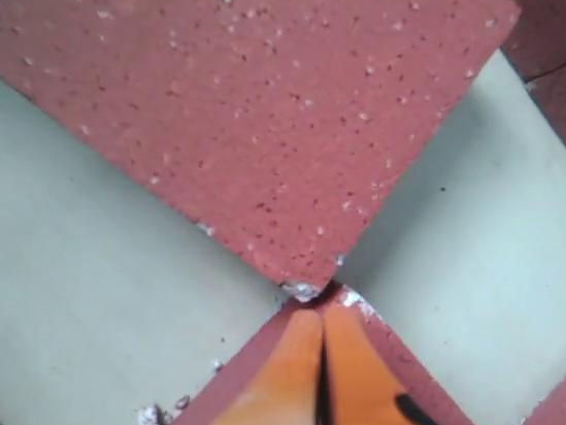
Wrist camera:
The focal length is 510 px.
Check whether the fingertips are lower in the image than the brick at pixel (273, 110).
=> yes
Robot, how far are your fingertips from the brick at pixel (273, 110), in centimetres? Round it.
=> approximately 7 cm
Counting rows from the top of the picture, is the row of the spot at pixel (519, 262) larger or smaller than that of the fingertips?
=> smaller
